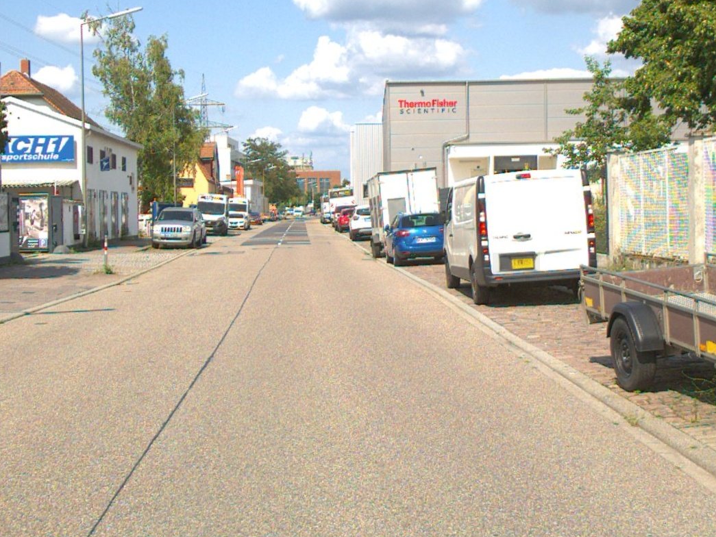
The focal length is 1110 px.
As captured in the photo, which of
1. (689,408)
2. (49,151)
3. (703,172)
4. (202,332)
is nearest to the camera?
(689,408)

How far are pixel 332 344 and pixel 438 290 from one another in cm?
827

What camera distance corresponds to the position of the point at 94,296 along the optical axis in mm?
21532

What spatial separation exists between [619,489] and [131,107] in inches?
2439

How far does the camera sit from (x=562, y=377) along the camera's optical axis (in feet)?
34.4

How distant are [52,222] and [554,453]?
3434 centimetres

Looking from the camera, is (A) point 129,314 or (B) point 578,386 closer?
(B) point 578,386

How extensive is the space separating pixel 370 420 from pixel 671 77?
72.5 ft

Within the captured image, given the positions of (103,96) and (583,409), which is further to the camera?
(103,96)

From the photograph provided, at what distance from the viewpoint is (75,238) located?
136ft

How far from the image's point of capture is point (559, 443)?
24.8ft

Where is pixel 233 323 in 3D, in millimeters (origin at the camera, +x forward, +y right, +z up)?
(14959, -1688, -713)

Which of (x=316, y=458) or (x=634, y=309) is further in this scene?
(x=634, y=309)

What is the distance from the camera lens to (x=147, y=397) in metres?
9.07

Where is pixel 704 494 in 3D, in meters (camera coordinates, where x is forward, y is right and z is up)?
(6.23, 1.90, -1.18)

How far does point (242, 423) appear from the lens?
801 centimetres

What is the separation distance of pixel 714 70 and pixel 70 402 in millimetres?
21523

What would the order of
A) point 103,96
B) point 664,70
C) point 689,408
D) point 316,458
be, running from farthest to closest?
point 103,96 > point 664,70 > point 689,408 > point 316,458

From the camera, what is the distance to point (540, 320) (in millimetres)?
14872

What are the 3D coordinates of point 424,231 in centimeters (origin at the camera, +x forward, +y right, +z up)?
(3022, 180, 97)

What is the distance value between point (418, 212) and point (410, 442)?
2337 cm

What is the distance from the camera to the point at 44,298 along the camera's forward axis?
20.5 metres

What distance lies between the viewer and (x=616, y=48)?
29.4 m
